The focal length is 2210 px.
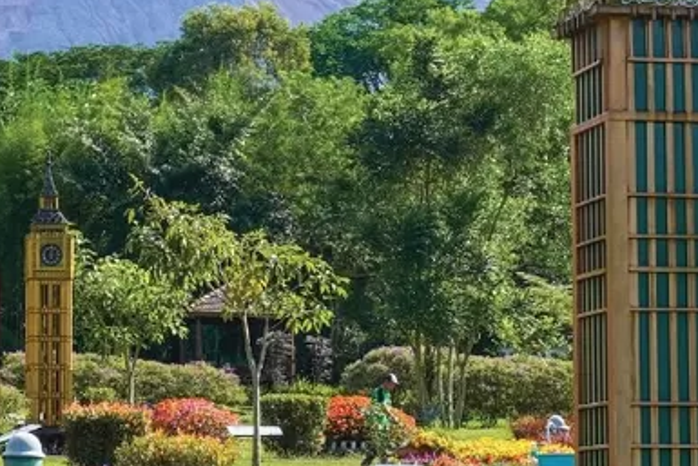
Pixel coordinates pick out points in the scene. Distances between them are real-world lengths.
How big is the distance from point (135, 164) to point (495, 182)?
485 inches

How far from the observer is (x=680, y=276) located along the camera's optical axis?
12.0 meters

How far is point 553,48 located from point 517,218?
3664 millimetres

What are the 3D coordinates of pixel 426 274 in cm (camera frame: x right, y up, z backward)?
(145, -77, -4103)

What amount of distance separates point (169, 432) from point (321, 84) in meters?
26.8

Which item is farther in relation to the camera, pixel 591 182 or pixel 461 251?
pixel 461 251

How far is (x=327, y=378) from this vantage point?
5048 cm

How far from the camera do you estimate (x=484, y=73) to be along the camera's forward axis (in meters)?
43.1

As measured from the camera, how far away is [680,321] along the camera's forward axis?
1194cm

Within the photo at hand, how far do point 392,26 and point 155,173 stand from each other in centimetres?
1578

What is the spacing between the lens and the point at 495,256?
41.3 meters

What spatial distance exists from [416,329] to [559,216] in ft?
16.9

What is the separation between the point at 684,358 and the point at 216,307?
37792 mm

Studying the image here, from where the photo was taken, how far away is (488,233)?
4222 centimetres

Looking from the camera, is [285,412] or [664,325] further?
[285,412]

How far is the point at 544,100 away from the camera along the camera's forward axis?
43244 mm

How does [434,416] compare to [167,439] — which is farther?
[434,416]

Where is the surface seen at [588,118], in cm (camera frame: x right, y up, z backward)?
(133, 64, -1235)

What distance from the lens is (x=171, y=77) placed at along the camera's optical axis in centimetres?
6898

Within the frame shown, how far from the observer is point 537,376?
1650 inches

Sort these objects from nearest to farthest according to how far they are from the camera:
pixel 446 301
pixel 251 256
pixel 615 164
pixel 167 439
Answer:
pixel 615 164, pixel 167 439, pixel 251 256, pixel 446 301

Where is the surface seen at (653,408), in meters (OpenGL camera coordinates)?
(1.63, -0.94, -11.89)

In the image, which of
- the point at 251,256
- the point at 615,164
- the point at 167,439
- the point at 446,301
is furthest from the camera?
the point at 446,301
